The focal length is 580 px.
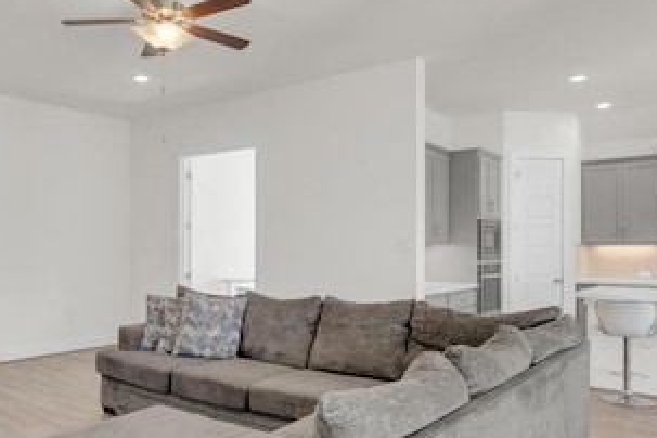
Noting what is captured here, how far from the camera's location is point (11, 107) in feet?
19.4

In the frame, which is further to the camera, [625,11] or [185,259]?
[185,259]

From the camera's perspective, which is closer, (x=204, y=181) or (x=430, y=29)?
(x=430, y=29)

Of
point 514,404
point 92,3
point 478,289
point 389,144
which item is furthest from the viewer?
point 478,289

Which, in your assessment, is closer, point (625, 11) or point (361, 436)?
point (361, 436)

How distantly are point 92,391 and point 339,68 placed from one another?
356 cm

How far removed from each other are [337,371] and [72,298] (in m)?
4.18

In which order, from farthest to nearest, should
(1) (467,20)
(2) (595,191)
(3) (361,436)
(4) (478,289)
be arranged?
1. (2) (595,191)
2. (4) (478,289)
3. (1) (467,20)
4. (3) (361,436)

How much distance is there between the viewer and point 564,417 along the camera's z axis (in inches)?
106

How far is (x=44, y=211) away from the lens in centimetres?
619

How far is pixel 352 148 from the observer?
5404 millimetres

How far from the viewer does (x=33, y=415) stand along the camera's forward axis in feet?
12.8

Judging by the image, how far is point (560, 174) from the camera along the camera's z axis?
24.6ft

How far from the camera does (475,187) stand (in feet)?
22.2

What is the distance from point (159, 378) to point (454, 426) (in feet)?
8.41

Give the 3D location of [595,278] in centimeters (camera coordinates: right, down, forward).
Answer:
(329, 80, 786)

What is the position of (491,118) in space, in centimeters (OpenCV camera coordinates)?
(192, -121, 760)

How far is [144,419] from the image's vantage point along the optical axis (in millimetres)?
2436

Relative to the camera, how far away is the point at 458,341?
10.9 ft

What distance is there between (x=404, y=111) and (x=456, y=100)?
1.91m

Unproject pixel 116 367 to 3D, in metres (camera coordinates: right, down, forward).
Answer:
(-1.54, 1.07, 3.91)

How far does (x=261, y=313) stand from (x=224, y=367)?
555 millimetres

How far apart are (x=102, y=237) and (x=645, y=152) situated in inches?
263
